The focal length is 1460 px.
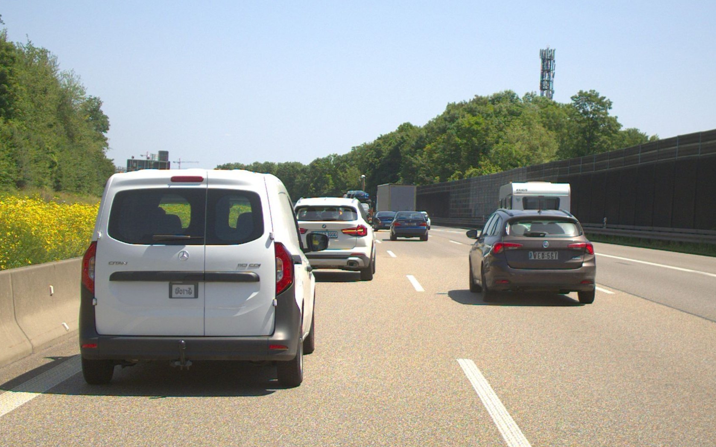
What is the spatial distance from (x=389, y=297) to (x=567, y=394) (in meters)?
13.0

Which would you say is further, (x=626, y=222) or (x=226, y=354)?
(x=626, y=222)

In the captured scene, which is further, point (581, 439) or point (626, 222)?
point (626, 222)

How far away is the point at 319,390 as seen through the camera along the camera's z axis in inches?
484

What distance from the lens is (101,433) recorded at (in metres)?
9.82

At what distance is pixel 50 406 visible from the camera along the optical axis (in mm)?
11131

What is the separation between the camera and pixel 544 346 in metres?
16.2

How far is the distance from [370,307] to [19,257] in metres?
7.52

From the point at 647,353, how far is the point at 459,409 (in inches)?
199

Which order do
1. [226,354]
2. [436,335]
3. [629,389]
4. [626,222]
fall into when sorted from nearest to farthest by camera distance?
[226,354] < [629,389] < [436,335] < [626,222]

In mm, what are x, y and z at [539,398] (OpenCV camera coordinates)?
(1469, 1415, 11886)

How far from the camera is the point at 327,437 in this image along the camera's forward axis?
9.73m

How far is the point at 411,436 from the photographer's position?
9.89 m

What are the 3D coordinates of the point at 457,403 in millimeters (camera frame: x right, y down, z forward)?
(789, 1409, 11532)

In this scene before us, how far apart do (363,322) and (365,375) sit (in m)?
6.10

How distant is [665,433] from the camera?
10.1m

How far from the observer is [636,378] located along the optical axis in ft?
43.6

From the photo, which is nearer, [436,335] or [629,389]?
[629,389]

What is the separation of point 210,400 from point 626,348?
616 centimetres

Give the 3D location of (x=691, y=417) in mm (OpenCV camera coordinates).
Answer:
(2483, 1437, 10924)

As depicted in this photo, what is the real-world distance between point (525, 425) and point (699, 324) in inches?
391

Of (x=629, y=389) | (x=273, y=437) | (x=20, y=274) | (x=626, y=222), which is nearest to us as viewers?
(x=273, y=437)

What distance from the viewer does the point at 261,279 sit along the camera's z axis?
10766 mm
